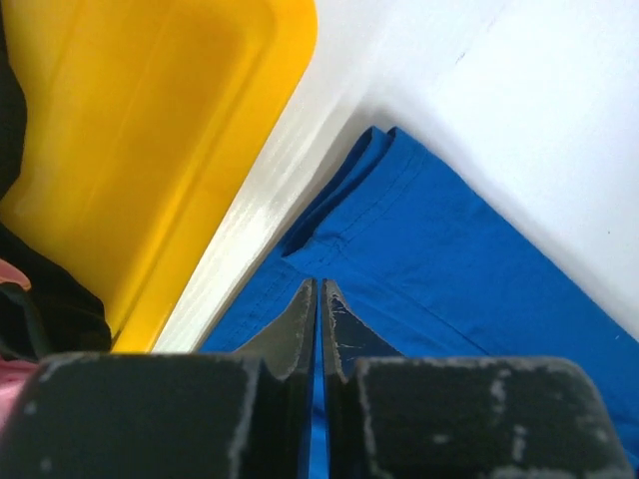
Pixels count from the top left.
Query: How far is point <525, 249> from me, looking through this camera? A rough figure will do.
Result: 22 cm
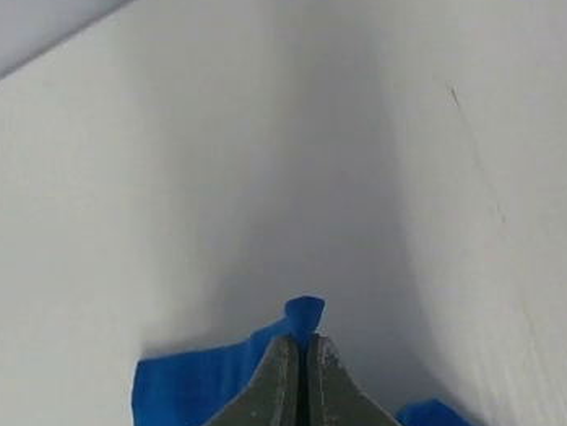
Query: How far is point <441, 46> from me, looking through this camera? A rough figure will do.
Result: 26 cm
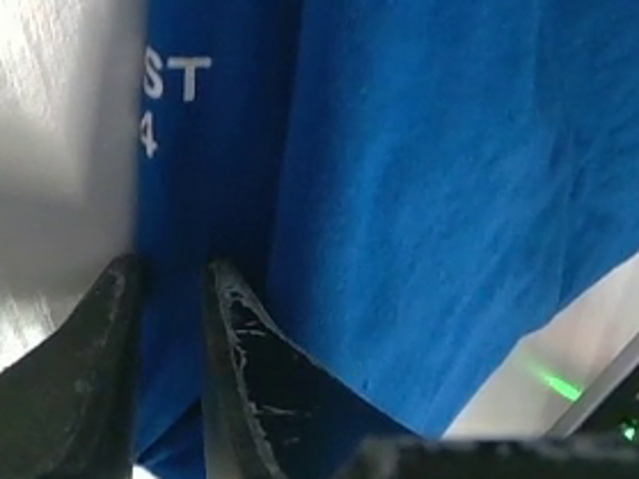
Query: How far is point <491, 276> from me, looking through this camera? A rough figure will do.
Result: 22 cm
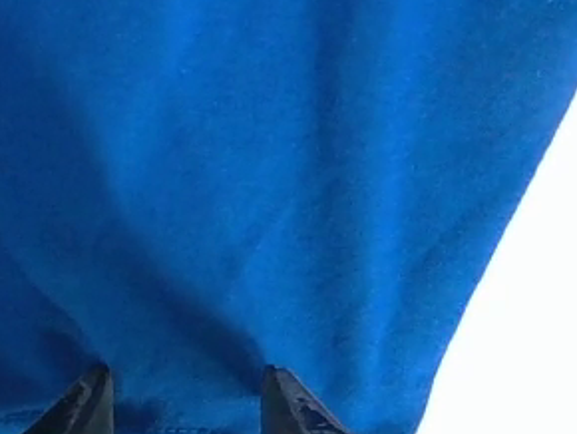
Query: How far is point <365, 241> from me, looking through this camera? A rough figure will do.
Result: 15 cm
